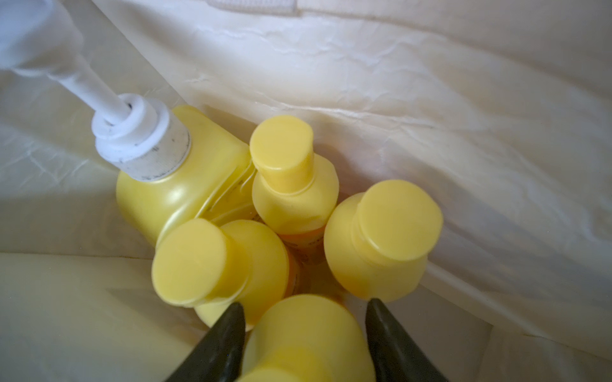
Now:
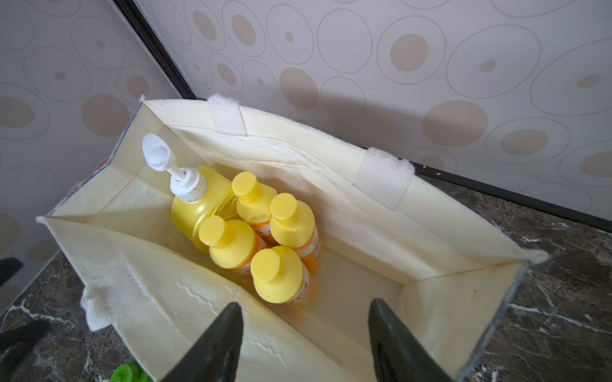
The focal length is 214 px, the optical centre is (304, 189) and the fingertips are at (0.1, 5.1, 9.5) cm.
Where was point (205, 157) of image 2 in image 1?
[182, 90]
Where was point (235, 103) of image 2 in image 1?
out of view
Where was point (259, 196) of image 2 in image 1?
[310, 179]
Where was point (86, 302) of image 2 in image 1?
out of view
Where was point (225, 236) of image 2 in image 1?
[226, 276]
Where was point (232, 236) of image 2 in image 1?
[243, 274]
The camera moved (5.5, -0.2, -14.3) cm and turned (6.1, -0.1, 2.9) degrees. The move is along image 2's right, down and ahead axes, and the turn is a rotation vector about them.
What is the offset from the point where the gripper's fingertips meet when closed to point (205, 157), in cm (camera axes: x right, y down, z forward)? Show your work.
In image 1: (182, 90)
Lens distortion: small
Without the rotation = (182, 90) rotated by (-6.1, 0.1, -2.9) degrees = (183, 122)
Shift in y = 122 - 157 = -35 px
Pixels from centre = 122 - 189 = -67 px
Depth = (focal length * move down - pixels from centre * move ahead) / shift = (214 * (-0.2) - (-67) * (-14.3)) / (-35) = (-42.8 - 958.1) / (-35) = -1000.9 / (-35) = 28.6 cm
Right of the camera: about -13.3 cm
Down from the camera: about -4.0 cm
Offset = (right, down, depth) - fingertips = (-13.3, -4.0, 28.6) - (0.1, 5.1, 9.5) = (-13.4, -9.1, 19.1) cm
Between the fingers? no
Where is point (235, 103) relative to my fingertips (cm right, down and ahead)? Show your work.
In image 1: out of view, so can't triangulate
Estimated depth: about 20.5 cm
Right of the camera: about -6.6 cm
Down from the camera: about -7.7 cm
Offset = (right, down, depth) - fingertips = (-6.6, -7.7, 20.5) - (0.1, 5.1, 9.5) = (-6.7, -12.8, 11.0) cm
Between the fingers? no
